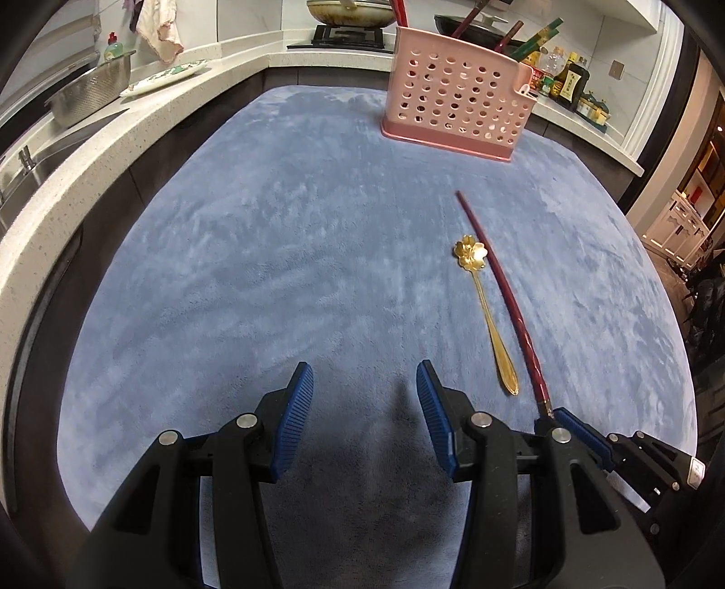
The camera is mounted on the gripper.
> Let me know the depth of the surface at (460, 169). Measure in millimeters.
281 millimeters.
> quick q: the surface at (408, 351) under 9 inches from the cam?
Yes.
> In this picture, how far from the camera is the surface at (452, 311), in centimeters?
17.6 centimeters.
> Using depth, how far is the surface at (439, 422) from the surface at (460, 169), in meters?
0.285 meters.
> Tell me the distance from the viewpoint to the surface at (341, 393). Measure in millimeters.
141 millimeters.
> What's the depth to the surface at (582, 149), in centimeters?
60.5 centimeters.
